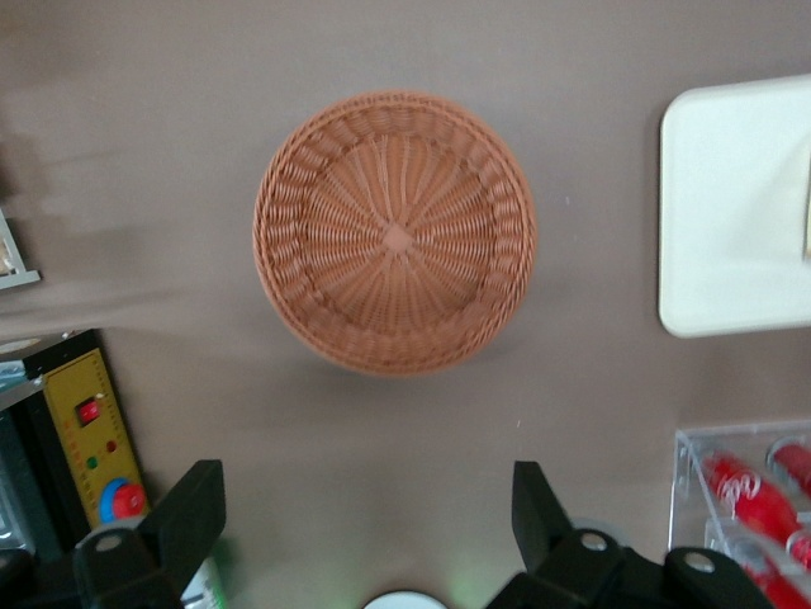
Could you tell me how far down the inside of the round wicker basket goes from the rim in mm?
roughly 46 millimeters

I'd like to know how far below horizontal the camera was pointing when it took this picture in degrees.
roughly 76 deg

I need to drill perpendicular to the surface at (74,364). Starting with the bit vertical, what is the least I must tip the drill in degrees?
roughly 89 deg

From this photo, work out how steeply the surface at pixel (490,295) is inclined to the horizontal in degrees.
roughly 59 deg

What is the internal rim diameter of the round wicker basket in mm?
roughly 273 millimeters

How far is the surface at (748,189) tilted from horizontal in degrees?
roughly 0 deg

